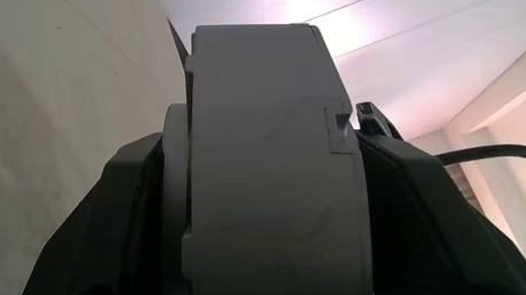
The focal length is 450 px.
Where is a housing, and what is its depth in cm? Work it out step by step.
Location: (267, 208)
Edges: (191, 201), (367, 201)
Apparent size = 367 − 191 = 176 px
Real size ≈ 2.9 cm
Distance from the camera = focal length × real size ÷ apparent size = 450 × 2.9 ÷ 176 = 7.4 cm
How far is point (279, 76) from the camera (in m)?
0.091
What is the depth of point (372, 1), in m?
1.028
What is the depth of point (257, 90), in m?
0.088
